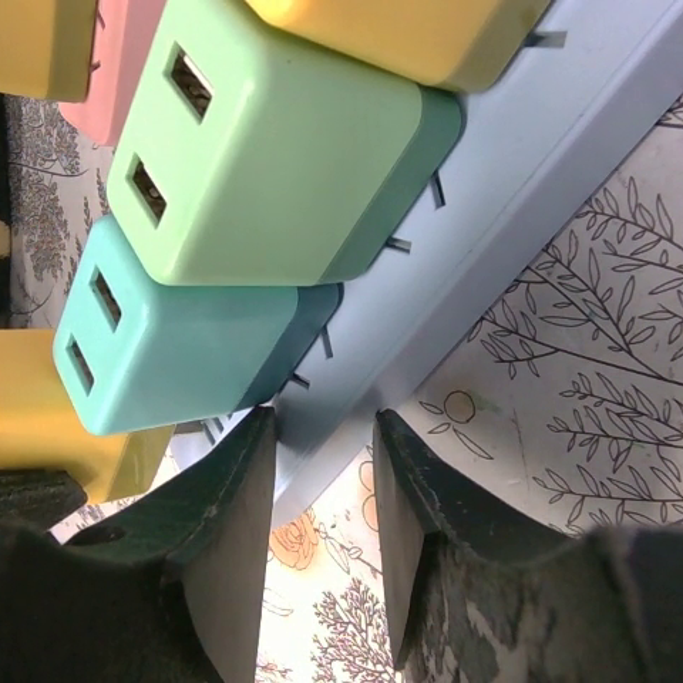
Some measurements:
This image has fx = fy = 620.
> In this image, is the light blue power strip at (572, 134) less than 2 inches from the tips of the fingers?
nope
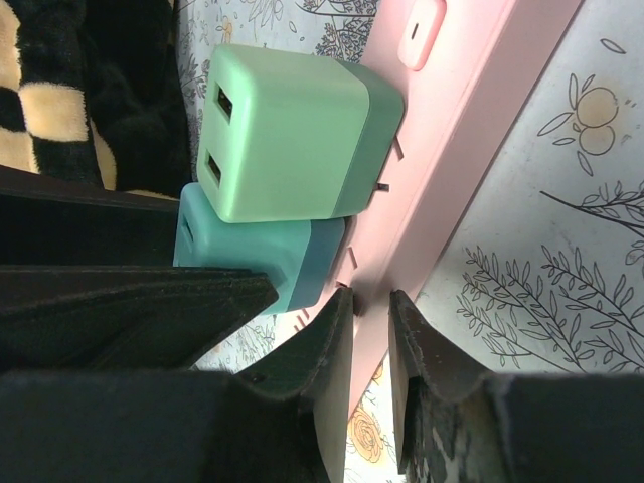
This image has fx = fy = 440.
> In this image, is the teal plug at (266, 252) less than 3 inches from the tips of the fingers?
yep
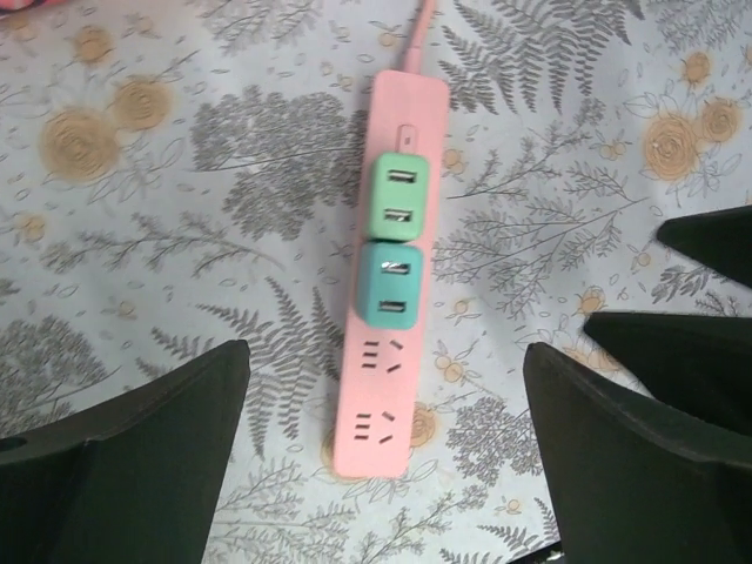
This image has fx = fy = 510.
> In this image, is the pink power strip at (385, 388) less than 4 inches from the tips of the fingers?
nope
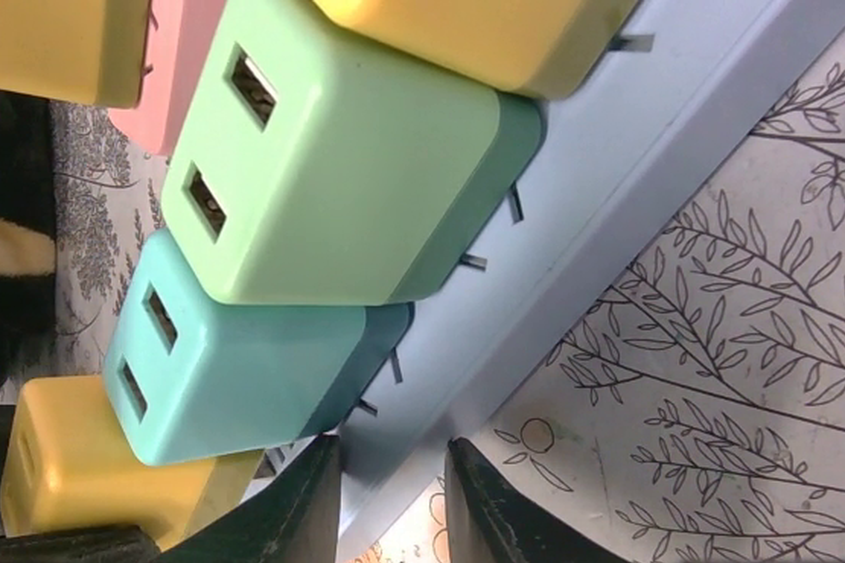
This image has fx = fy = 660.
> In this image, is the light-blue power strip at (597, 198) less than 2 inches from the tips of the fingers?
nope
